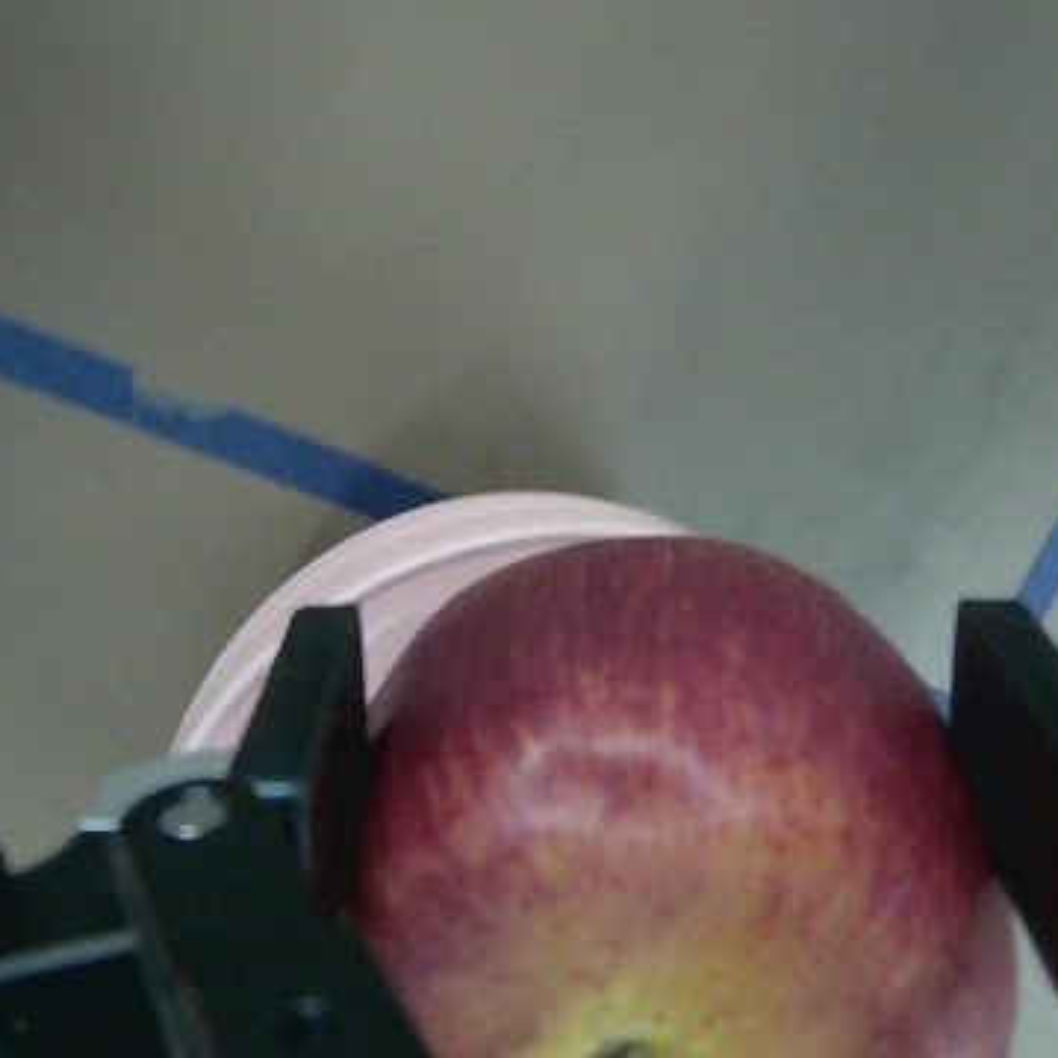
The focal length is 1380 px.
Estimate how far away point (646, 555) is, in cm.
15.5
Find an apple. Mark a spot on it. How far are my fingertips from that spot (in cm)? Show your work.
Where the fingertips would meet: at (657, 680), depth ≈ 15.9 cm
Apple: at (667, 829), depth ≈ 12.8 cm
Forward = object depth - fingertip depth = 12.8 - 15.9 = -3.1 cm
Right of the fingertips ≈ -0.1 cm
Down from the fingertips ≈ 0.6 cm
Distance = √(forward² + right² + down²) = √((-3.1)² + (-0.1)² + 0.6²) = 3.2 cm
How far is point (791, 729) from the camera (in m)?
0.13
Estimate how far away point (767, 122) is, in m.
0.25
